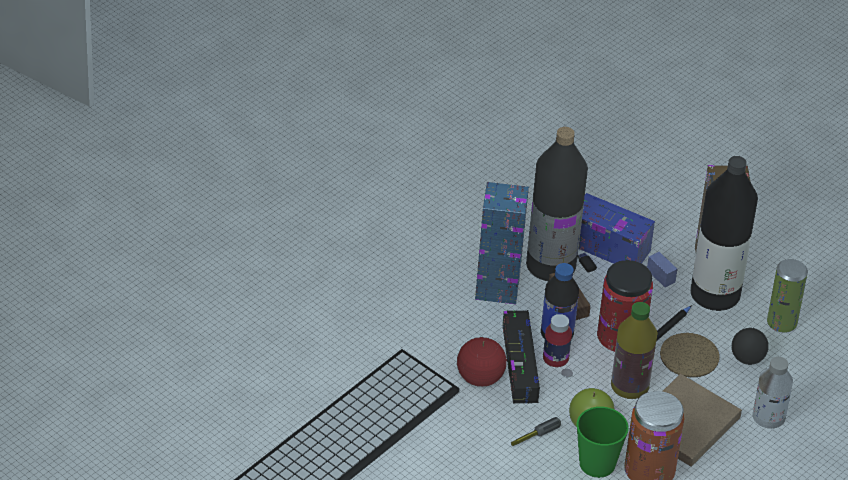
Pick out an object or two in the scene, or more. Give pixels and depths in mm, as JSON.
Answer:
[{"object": "box", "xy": [520, 357], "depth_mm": 4866}, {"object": "block", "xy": [662, 269], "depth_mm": 5037}]

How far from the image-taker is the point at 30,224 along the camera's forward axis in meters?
5.091

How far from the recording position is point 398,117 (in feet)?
17.507

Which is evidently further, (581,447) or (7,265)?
(7,265)

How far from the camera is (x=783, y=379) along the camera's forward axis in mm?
4764

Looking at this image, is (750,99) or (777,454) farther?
(750,99)

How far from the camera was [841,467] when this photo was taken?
477.7cm

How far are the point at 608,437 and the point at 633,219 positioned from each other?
480 millimetres

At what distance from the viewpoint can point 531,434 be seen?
4.778 m

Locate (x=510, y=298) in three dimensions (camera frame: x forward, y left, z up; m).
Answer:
(4.998, -0.149, -0.101)

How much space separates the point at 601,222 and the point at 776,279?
1.091ft

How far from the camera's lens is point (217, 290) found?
4.998 metres

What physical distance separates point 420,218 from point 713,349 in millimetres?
583

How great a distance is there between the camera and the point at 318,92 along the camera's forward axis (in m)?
5.375

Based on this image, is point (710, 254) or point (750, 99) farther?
point (750, 99)

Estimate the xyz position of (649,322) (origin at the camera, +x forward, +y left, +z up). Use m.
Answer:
(4.773, -0.370, -0.136)

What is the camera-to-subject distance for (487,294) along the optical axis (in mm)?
4998

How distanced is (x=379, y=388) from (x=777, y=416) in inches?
26.03
